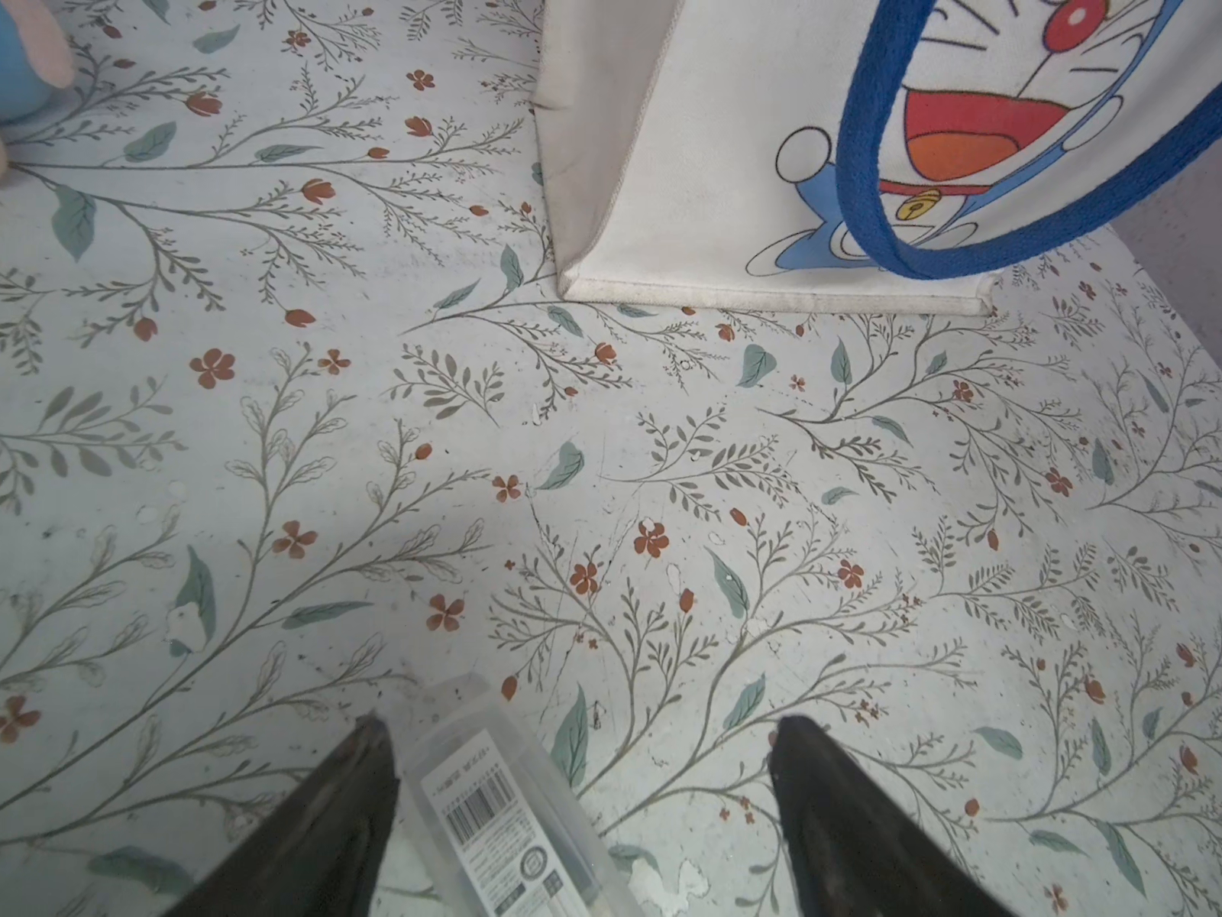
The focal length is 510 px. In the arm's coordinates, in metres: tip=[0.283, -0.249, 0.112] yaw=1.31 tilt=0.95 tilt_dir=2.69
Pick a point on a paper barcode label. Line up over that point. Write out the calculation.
Paper barcode label: pixel (489, 797)
Spot straight below the gripper: (528, 734)
Offset right in the image ≈ -0.011 m
Offset up in the image ≈ -0.017 m
Image right, in the arm's axes = (cos(yaw), sin(yaw)) = (cos(1.31), sin(1.31)) = (0.258, 0.966)
Image up, in the arm's axes = (-sin(yaw), cos(yaw)) = (-0.966, 0.258)
Move = offset right × image right + offset up × image up = -0.011 × (0.258, 0.966) + (-0.017) × (-0.966, 0.258) = (0.014, -0.015) m
Target = tip + move = (0.283, -0.249) + (0.014, -0.015) = (0.297, -0.264) m
Distance to move = √(0.014² + (-0.015)²) = 0.021 m
Lined up already (within 0.02 m)? 0.021 ≥ 0.02, so no
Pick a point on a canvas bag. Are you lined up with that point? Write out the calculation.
Canvas bag: pixel (795, 154)
Spot straight below the gripper: (528, 734)
Offset right in the image ≈ 0.089 m
Offset up in the image ≈ 0.204 m
Image right, in the arm's axes = (cos(yaw), sin(yaw)) = (cos(1.31), sin(1.31)) = (0.258, 0.966)
Image up, in the arm's axes = (-sin(yaw), cos(yaw)) = (-0.966, 0.258)
Move = offset right × image right + offset up × image up = 0.089 × (0.258, 0.966) + 0.204 × (-0.966, 0.258) = (-0.174, 0.139) m
Target = tip + move = (0.283, -0.249) + (-0.174, 0.139) = (0.109, -0.110) m
Distance to move = √((-0.174)² + 0.139²) = 0.223 m
Lined up (within 0.02 m)? 0.223 ≥ 0.02, so no
